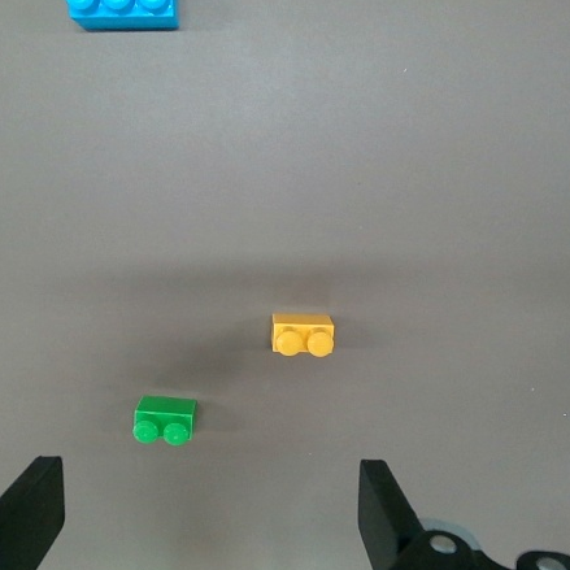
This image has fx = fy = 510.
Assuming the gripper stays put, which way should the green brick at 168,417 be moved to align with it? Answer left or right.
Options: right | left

right

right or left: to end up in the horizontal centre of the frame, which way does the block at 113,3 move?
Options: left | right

right

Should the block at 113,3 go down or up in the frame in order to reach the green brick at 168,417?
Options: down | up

down

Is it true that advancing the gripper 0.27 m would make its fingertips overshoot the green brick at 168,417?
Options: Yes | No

No

